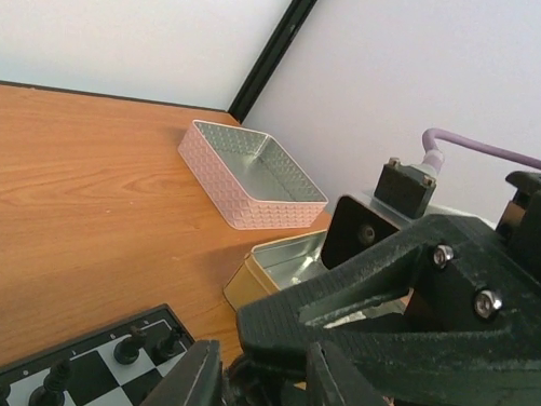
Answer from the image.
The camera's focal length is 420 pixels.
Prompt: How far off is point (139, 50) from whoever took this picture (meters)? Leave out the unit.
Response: 0.654

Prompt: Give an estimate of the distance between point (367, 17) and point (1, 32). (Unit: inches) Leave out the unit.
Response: 22.1

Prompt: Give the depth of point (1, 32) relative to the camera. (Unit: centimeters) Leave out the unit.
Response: 50.4

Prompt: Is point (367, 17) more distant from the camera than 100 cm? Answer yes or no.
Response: No.

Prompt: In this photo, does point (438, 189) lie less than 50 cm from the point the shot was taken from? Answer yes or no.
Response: No.

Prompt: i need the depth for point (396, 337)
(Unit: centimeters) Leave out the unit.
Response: 9.9

